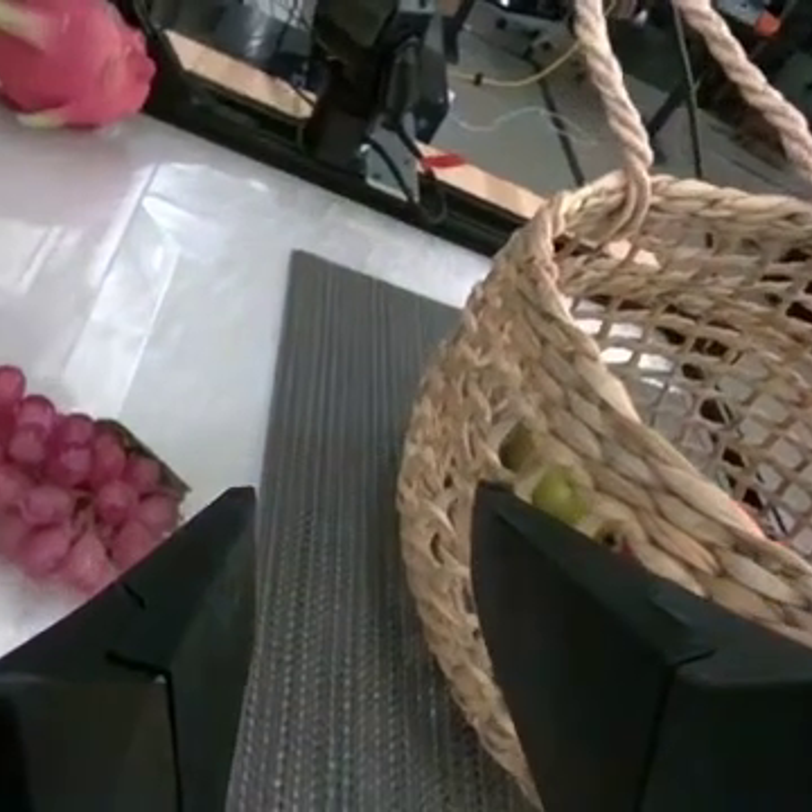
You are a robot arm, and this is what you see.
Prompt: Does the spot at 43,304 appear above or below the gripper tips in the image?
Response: above

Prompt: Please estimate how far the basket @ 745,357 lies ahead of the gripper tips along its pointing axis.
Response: about 0.329 m

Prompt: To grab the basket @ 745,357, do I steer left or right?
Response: right

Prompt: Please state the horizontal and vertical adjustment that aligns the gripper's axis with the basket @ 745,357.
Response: right: 0.252 m, then down: 0.074 m

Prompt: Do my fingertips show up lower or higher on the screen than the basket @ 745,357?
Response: lower

